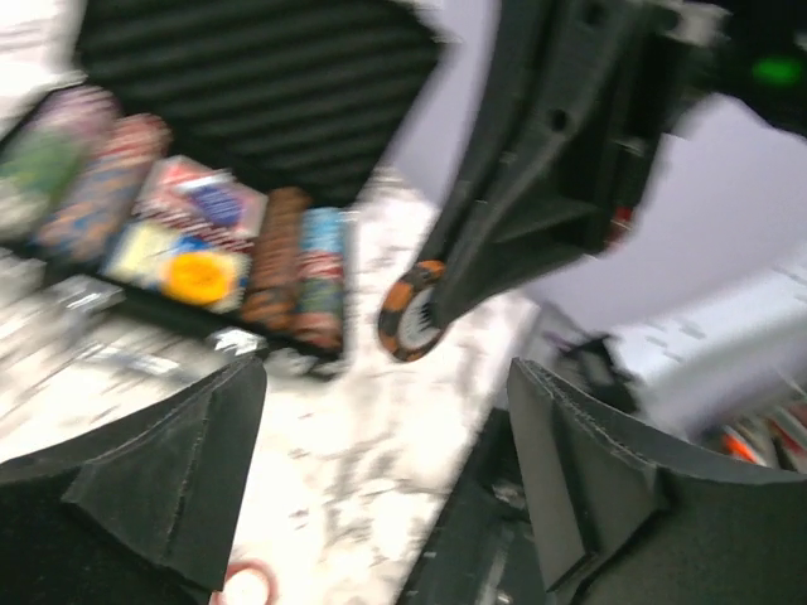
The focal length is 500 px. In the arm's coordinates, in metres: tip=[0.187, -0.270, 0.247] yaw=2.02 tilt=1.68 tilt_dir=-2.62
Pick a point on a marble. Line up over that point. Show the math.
Marble: pixel (359, 453)
Going straight down, the gripper lands at: (170, 591)
Error right in the picture ≈ 0.114 m
Error up in the picture ≈ 0.128 m
Picture right, in the arm's axes = (cos(yaw), sin(yaw)) = (cos(2.02), sin(2.02)) = (-0.434, 0.901)
Picture up, in the arm's axes = (-sin(yaw), cos(yaw)) = (-0.901, -0.434)
Move = error right × picture right + error up × picture up = 0.114 × (-0.434, 0.901) + 0.128 × (-0.901, -0.434) = (-0.165, 0.047) m
New position = tip + move = (0.187, -0.270) + (-0.165, 0.047) = (0.022, -0.223) m
Length of the move = √((-0.165)² + 0.047²) = 0.172 m
Lined up before moving (within 0.02 m)? 0.172 ≥ 0.02, so no
